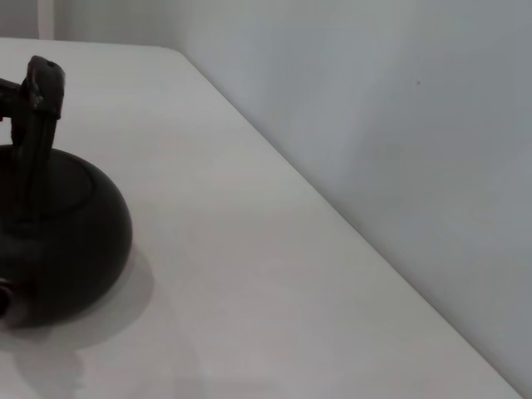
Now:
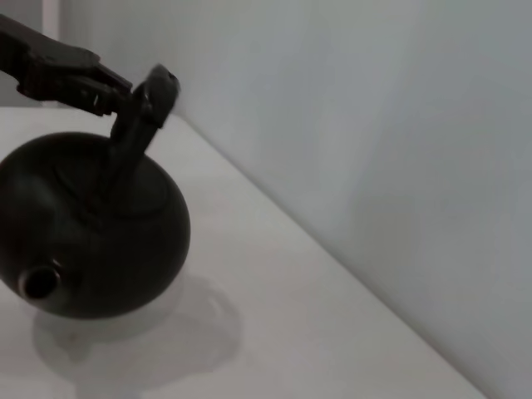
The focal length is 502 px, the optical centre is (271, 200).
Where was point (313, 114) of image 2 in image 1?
[320, 57]
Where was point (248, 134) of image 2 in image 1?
[250, 74]
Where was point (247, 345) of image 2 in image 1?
[242, 295]
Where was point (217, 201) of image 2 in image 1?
[217, 145]
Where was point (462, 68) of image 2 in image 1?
[481, 16]
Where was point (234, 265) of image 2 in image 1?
[232, 213]
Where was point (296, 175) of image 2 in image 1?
[299, 121]
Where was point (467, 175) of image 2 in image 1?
[476, 132]
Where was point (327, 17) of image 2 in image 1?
out of view
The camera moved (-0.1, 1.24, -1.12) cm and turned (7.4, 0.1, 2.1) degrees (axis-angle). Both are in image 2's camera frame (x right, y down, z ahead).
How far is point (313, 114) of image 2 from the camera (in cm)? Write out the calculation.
In image 1: (320, 57)
Lens distortion: small
Without the rotation = (320, 57) rotated by (-7.4, -0.1, -2.1) degrees = (314, 123)
Parallax in y = 123 - 114 = 9 px, too small to triangulate
Depth ≈ 54.6 cm
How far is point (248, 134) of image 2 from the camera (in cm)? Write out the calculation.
In image 1: (250, 74)
Lens distortion: small
Without the rotation = (250, 74) rotated by (-7.4, -0.1, -2.1) degrees = (246, 142)
Parallax in y = 142 - 134 = 8 px, too small to triangulate
Depth ≈ 65.2 cm
